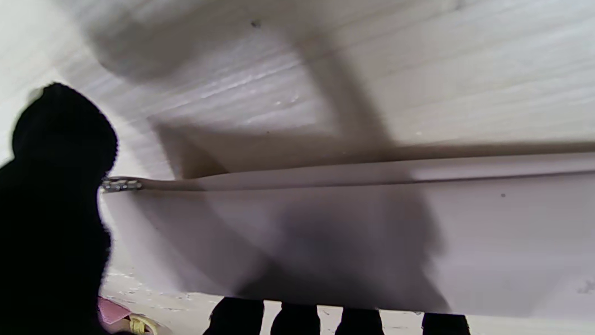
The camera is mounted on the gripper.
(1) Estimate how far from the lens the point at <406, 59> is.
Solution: Estimated at 6.9 centimetres.
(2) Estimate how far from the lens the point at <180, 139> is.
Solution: Estimated at 11.0 centimetres.
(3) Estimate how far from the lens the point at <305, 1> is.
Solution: Estimated at 6.5 centimetres.
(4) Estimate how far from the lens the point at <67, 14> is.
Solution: Estimated at 8.3 centimetres.
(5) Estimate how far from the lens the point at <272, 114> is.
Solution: Estimated at 9.1 centimetres.
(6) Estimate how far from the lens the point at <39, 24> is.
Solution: Estimated at 8.8 centimetres.
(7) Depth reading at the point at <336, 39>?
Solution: 7.0 centimetres, roughly.
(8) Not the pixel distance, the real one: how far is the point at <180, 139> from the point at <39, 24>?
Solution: Estimated: 5.0 centimetres.
